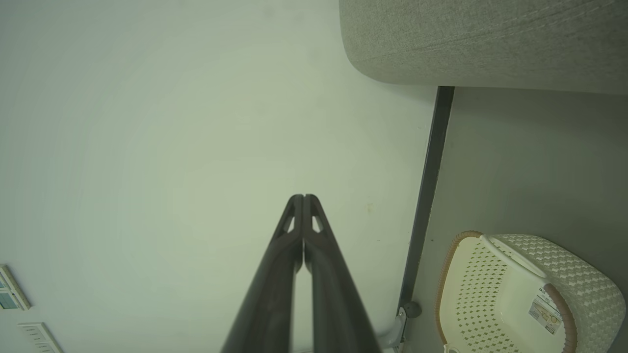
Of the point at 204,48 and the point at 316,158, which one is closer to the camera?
the point at 204,48

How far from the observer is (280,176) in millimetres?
653

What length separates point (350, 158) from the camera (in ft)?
2.17

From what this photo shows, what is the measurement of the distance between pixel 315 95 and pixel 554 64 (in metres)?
0.48

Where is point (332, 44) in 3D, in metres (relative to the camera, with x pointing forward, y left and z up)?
(0.529, -0.038, 0.331)

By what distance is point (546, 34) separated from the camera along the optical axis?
0.13m

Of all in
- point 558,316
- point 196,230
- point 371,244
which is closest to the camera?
point 558,316

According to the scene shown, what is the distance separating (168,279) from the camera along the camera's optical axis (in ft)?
2.38

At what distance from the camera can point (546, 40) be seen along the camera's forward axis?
0.14 metres

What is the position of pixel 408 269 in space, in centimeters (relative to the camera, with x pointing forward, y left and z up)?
(88.7, -34.5, -27.3)

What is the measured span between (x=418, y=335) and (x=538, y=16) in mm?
1059

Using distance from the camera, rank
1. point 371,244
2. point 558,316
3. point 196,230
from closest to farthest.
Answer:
1. point 558,316
2. point 196,230
3. point 371,244

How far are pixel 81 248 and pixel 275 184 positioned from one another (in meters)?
0.55

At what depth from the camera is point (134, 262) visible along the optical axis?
679mm

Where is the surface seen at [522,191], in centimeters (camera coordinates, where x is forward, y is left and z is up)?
(47.6, -41.6, 0.7)

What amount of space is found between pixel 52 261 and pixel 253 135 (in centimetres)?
65.4

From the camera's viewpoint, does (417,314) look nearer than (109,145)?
No

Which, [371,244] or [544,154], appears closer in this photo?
[544,154]

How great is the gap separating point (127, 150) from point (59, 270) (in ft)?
1.41

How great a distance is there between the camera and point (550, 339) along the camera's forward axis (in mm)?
433

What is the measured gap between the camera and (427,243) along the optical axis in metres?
0.81

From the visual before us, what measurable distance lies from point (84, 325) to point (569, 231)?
4.166 feet

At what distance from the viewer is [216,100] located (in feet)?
1.77
